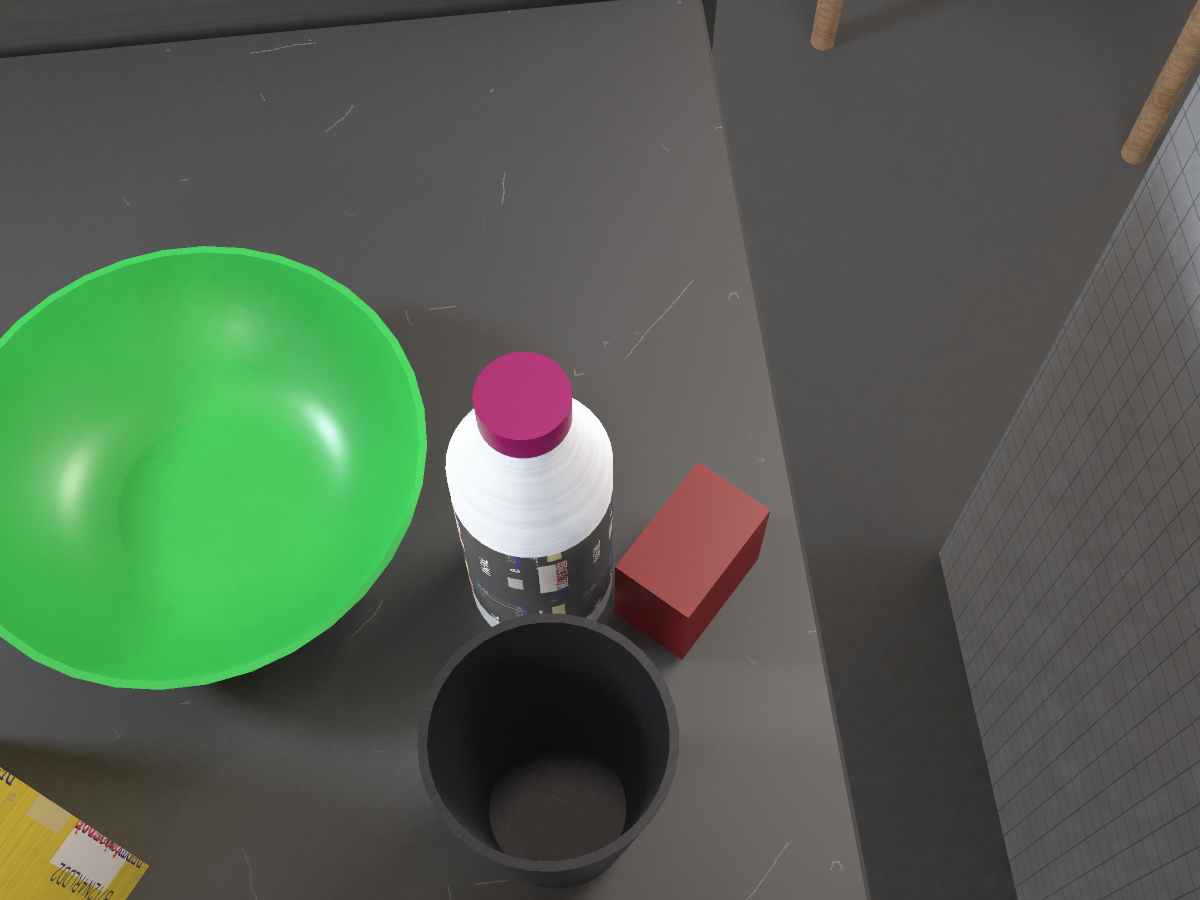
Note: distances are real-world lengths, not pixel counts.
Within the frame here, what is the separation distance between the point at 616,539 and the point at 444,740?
14.4 cm

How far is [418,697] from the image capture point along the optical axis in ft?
1.91

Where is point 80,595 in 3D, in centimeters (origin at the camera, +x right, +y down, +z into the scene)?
(-20.0, 5.6, 58.5)

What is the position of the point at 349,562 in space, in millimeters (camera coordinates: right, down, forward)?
(-96, 43, 585)

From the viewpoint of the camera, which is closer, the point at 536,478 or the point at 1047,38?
the point at 536,478

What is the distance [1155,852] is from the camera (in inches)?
40.99

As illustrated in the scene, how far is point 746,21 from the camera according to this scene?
1811 mm

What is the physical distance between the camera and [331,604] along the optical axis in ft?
1.86

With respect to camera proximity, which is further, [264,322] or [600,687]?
[264,322]

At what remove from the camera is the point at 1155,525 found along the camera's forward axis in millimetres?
982

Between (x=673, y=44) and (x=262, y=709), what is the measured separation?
0.36 meters

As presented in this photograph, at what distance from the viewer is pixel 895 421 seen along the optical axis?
158.4cm

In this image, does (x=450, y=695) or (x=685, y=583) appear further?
(x=685, y=583)

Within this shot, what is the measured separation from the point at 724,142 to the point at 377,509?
0.24m

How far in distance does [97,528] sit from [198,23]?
0.26 metres

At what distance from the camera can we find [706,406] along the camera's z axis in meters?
0.63

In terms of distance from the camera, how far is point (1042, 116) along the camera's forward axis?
175.0 cm
